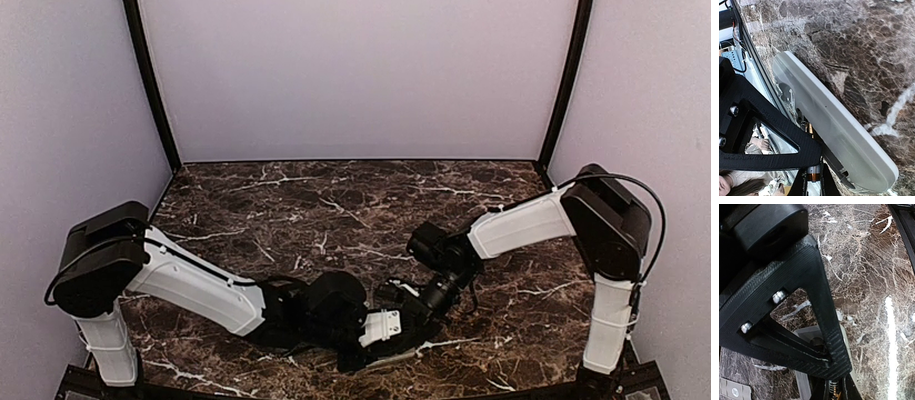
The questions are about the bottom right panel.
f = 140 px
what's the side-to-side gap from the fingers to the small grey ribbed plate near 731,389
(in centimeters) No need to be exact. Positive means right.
-12
